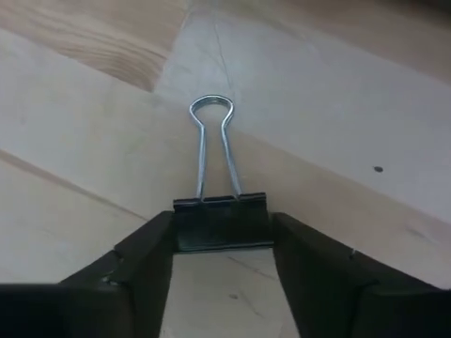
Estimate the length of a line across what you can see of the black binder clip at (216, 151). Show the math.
Actual size: about 5.5 cm
Edges: (213, 95), (223, 249)
Apparent size = sqrt((223 - 213)^2 + (249 - 95)^2) = 154 px
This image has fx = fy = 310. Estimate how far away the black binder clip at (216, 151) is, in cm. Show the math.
Depth = focal length * actual size / apparent size = 310 * 5.5 / 154 = 11.1 cm
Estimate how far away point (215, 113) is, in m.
0.112
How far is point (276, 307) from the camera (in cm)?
11.2
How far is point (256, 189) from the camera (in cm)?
11.1
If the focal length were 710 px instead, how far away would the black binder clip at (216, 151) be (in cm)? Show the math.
Depth = focal length * actual size / apparent size = 710 * 5.5 / 154 = 25.4 cm
